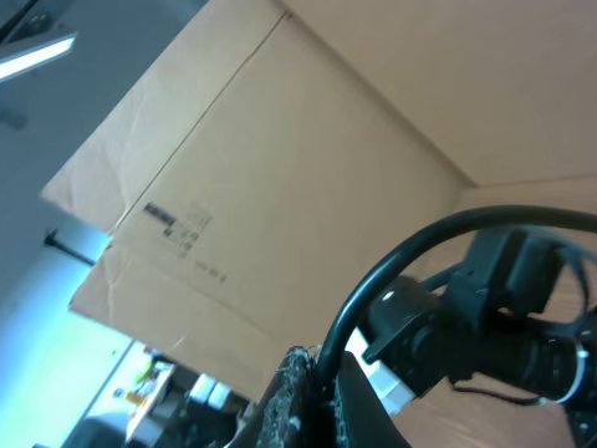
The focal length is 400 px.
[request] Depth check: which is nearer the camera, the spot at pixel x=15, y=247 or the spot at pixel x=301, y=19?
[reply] spot at pixel x=301, y=19
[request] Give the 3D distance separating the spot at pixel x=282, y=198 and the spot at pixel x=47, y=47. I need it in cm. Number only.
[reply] 253.1
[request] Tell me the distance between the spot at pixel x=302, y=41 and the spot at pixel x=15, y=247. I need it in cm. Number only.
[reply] 275.9
